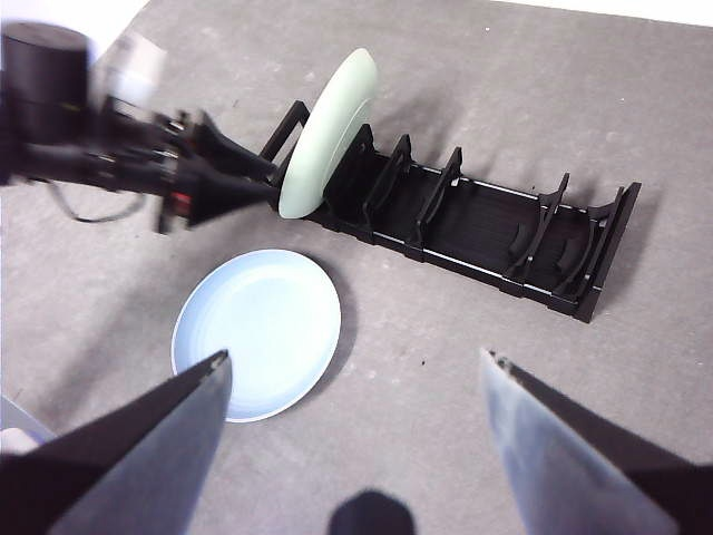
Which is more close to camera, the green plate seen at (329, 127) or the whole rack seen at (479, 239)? green plate
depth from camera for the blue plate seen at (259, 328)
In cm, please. 58.2
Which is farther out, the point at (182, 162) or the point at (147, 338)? point at (147, 338)
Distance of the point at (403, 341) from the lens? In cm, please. 53.5
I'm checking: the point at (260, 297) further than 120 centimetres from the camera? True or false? false
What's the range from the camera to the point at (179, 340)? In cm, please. 57.2
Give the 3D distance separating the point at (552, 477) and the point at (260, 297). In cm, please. 52.9
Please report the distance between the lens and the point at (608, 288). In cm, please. 50.7
